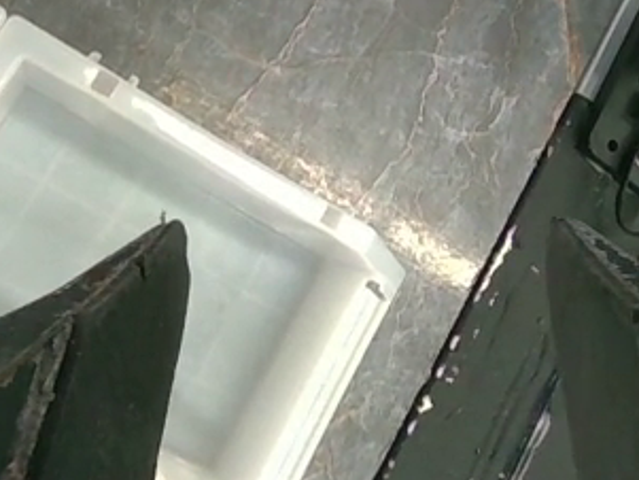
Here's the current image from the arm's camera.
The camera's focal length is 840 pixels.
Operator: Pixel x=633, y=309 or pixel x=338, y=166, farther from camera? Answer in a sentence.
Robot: The more distant is pixel x=338, y=166.
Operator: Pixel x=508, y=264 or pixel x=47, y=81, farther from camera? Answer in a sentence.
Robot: The more distant is pixel x=508, y=264.
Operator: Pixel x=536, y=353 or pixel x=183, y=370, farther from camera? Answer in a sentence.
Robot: The more distant is pixel x=536, y=353.
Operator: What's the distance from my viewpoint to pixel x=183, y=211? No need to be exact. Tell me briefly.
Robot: 354 mm, roughly.
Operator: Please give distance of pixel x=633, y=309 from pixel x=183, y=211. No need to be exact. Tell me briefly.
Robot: Around 272 mm.
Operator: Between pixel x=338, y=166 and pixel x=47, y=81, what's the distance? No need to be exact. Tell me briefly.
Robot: Around 145 mm.
